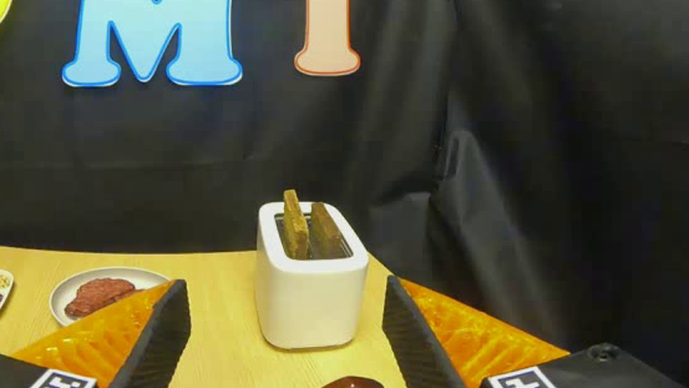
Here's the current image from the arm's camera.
**Question:** What's the range from the camera to the plate at column 64, row 300 in meters? Digits only.
**Answer:** 0.472

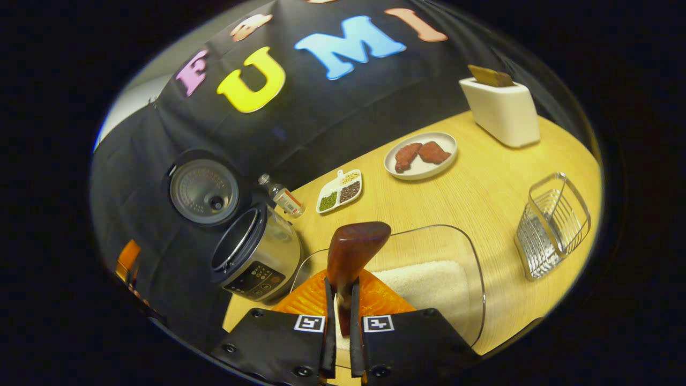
**Question:** What's the range from the camera to the wooden spoon at column 350, row 254 in meters? Digits only.
**Answer:** 0.085

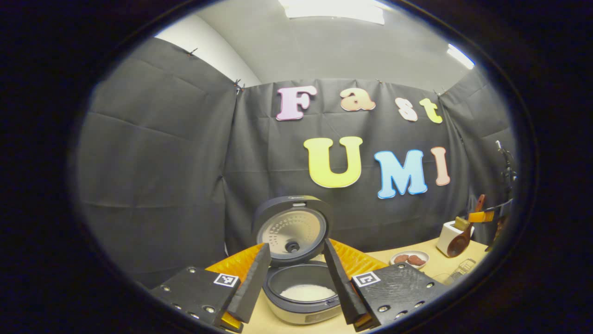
**Question:** What's the range from the camera to the surface at column 249, row 180 in meters? Digits only.
**Answer:** 0.898

